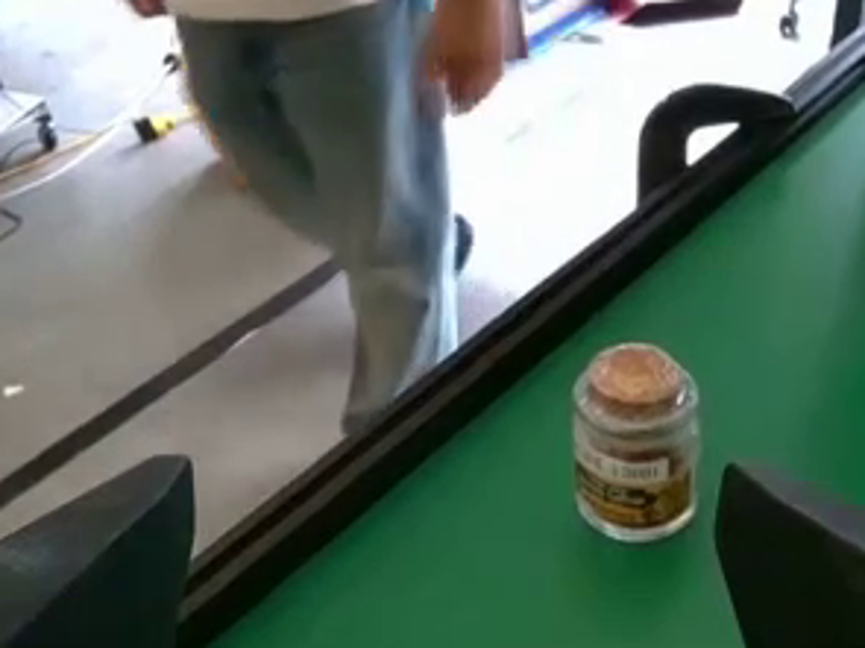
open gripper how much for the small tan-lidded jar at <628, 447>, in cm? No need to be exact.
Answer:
Around 4 centimeters
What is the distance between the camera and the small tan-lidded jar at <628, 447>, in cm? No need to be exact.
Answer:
Around 30 centimeters
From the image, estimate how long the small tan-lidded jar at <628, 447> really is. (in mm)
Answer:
Around 67 millimeters
